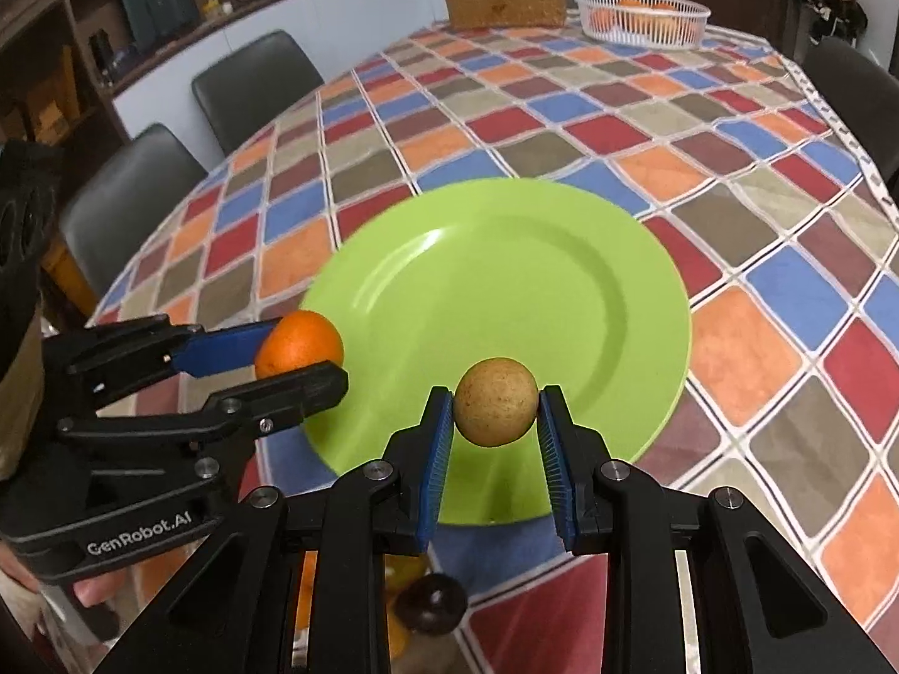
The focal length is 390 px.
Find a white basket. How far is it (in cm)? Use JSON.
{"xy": [676, 22], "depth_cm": 48.4}
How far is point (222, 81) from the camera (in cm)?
72.7
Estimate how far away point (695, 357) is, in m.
0.18
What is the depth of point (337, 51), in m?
1.12
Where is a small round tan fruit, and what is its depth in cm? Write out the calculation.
Pixel: (497, 391)
Edge pixels: (495, 358), (495, 446)
Size in the image = 446 - 358 = 88 px
True size ≈ 2.8 cm
Depth = focal length × true size / size in the image = 390 × 2.8 / 88 = 12.4 cm
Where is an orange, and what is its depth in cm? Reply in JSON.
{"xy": [302, 340], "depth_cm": 13.3}
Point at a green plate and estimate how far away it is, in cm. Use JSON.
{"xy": [533, 272], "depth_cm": 22.9}
